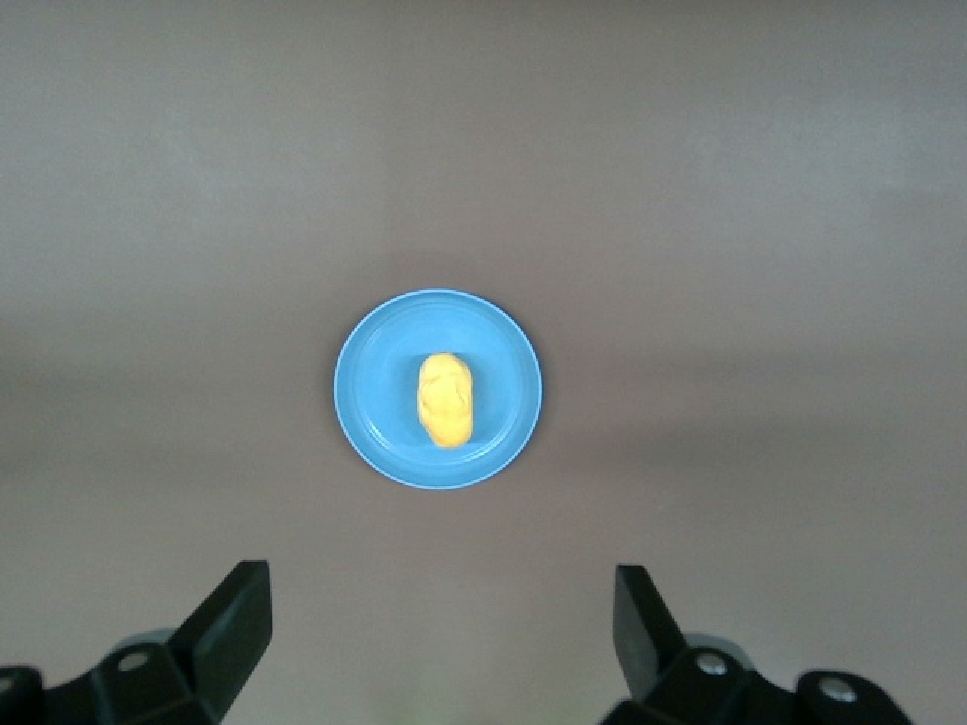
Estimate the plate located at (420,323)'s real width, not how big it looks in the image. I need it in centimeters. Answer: 19.8
